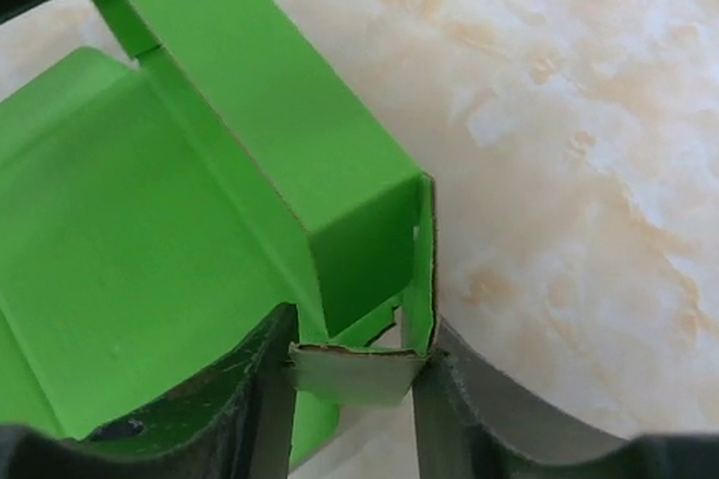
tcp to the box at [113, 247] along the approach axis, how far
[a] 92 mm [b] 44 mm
b
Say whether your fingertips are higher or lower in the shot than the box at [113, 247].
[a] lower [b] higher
a
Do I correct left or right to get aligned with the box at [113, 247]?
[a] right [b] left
b
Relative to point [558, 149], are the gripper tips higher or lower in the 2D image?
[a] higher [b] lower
b
